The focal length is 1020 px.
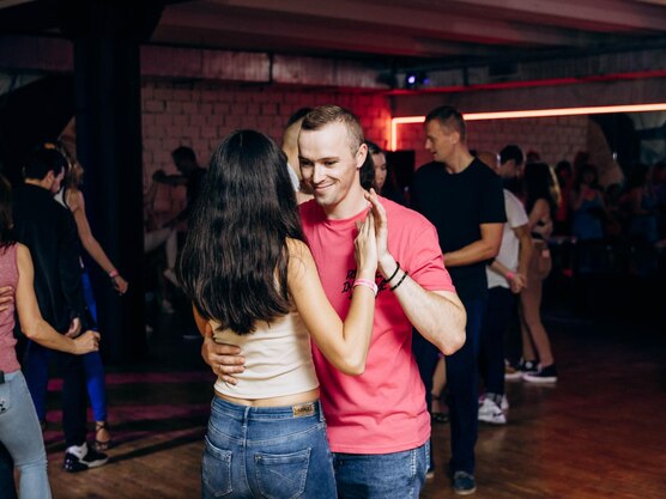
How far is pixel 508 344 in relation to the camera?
8456 millimetres

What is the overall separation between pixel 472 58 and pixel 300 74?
191 cm

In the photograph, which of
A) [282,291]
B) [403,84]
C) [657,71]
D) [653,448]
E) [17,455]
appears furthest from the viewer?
[403,84]

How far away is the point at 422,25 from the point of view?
9052 mm

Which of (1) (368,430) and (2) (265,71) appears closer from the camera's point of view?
(1) (368,430)

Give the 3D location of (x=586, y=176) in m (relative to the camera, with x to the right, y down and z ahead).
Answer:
(2.76, -0.80, 11.07)

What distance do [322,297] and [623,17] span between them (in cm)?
744

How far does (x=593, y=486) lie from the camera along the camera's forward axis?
4.52 metres

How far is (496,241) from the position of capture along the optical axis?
4.36m

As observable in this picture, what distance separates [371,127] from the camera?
42.4 ft

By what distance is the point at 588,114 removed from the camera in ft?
39.2

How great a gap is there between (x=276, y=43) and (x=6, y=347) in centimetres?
784

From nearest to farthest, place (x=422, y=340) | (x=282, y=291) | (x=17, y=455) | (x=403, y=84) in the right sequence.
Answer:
(x=282, y=291) → (x=17, y=455) → (x=422, y=340) → (x=403, y=84)

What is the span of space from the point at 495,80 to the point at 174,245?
152 inches

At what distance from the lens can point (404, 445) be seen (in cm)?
236

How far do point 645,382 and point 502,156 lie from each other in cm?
179

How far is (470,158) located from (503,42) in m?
6.30

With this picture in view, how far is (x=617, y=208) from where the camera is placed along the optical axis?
38.8ft

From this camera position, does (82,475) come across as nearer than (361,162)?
No

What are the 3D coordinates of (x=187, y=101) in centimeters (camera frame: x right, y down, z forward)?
(-163, -166, 1140)

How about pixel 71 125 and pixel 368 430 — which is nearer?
pixel 368 430

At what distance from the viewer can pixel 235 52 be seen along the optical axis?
35.7ft

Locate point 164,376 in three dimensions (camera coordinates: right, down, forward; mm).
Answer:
(-1173, 885, 7090)
